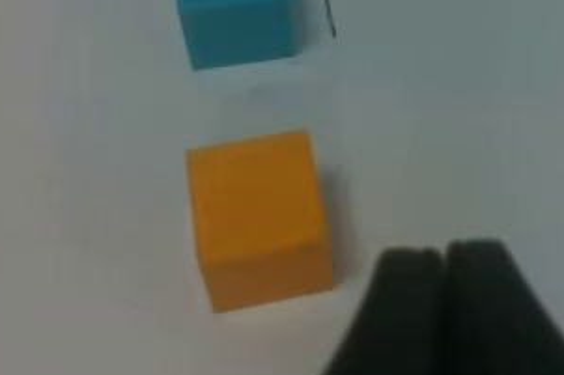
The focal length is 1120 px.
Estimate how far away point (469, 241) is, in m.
0.385
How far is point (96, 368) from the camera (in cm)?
36.2
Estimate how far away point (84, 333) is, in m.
0.368
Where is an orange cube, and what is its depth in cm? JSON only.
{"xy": [262, 234], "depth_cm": 34.7}
